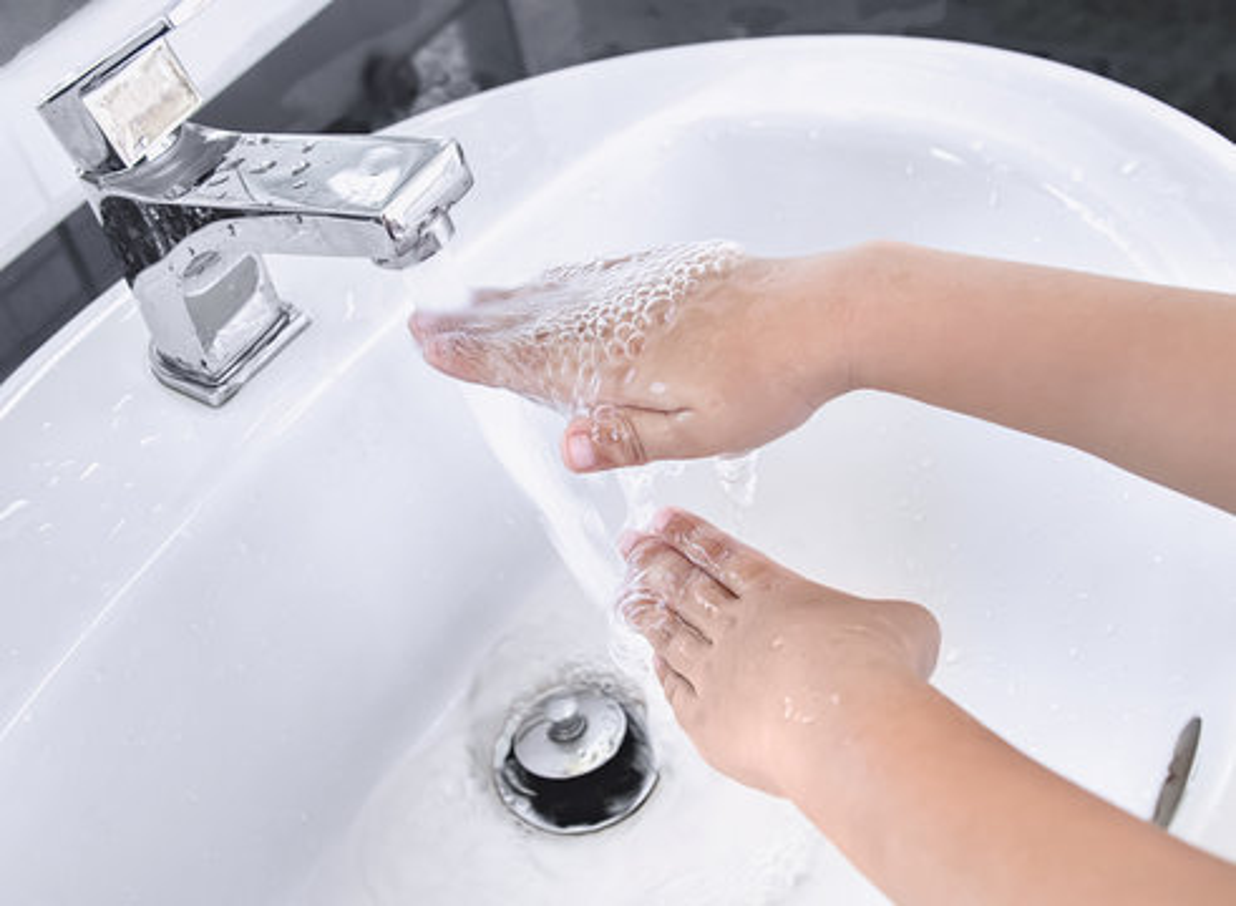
The distance from the faucet lever handle seen at (124, 104) to the drain stopper seen at (575, 761) is 30.0 centimeters.
The range from the camera to the point at (1073, 51) is 94.3 centimeters.
From the lens, the chrome faucet seen at (232, 207) is about 75.8 centimeters away.
Looking through the camera, the point at (985, 768) is about 70.2 centimeters away.
The camera is separated from the point at (482, 335) by 83.8 centimeters.
The real-world distance between the faucet base seen at (237, 368) and the chrome faucet seen at (232, 207) is approximately 9.1 centimeters.
Ranking the drain stopper seen at (575, 761) and the faucet lever handle seen at (124, 104) by depth, the farther comes out as the drain stopper.
